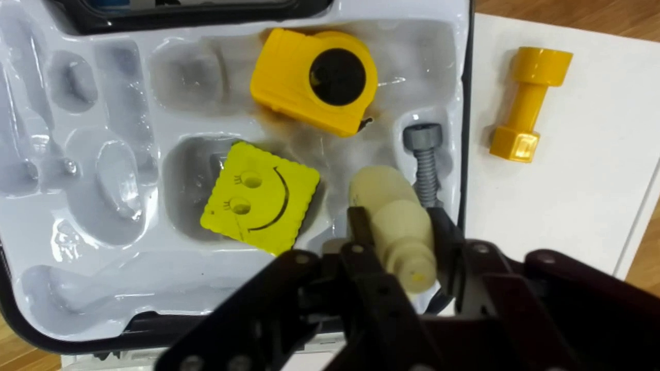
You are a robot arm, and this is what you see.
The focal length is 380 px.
Measure the width of the yellow sponge at (264,188) from the image. (Unit: centimeters) Round it.
Answer: 5 centimetres
Quick one: depth of the yellow sponge at (264,188)? (Unit: centimeters) Round it.
Answer: 20 centimetres
What depth would a depth sensor at the camera report for the grey screw at (423,135)? (Unit: centimeters) Round it.
Answer: 20 centimetres
